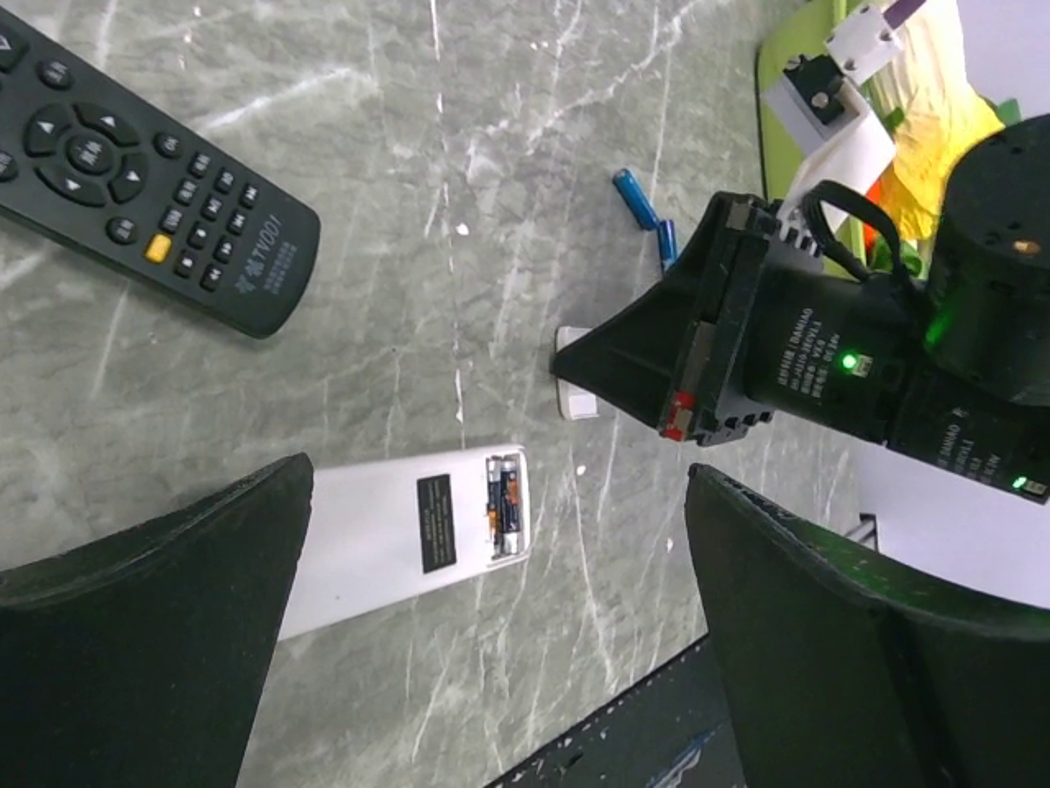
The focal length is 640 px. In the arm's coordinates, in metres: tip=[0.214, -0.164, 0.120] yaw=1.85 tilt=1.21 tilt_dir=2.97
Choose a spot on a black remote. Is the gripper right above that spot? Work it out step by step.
Black remote: pixel (110, 179)
Spot straight below the gripper: (268, 471)
Offset right in the picture ≈ -0.062 m
Offset up in the picture ≈ 0.077 m
Picture right, in the arm's axes = (cos(yaw), sin(yaw)) = (cos(1.85), sin(1.85)) = (-0.276, 0.961)
Picture up, in the arm's axes = (-sin(yaw), cos(yaw)) = (-0.961, -0.276)
Move = offset right × picture right + offset up × picture up = -0.062 × (-0.276, 0.961) + 0.077 × (-0.961, -0.276) = (-0.057, -0.081) m
Goal = tip + move = (0.214, -0.164) + (-0.057, -0.081) = (0.157, -0.245) m
Distance to move = √((-0.057)² + (-0.081)²) = 0.099 m
Lined up (within 0.02 m)? 0.099 ≥ 0.02, so no
